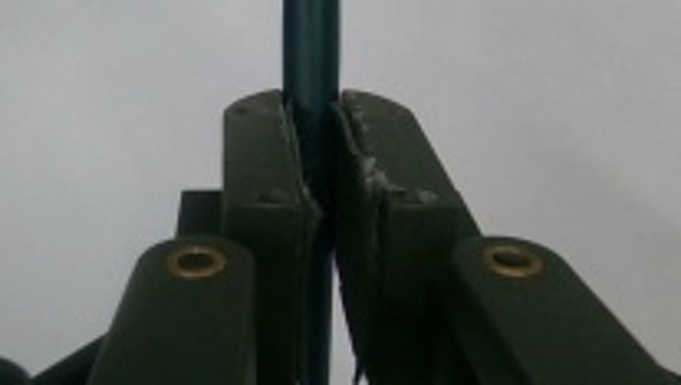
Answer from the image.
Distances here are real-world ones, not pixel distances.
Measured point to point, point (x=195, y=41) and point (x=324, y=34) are 0.113 metres apart.
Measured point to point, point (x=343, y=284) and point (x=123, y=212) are 0.108 metres apart.
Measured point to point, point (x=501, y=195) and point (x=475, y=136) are 0.017 metres apart.
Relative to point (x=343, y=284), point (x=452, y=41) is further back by 0.102 metres.
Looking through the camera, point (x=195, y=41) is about 0.206 metres away.
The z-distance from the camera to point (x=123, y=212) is 0.189 metres.
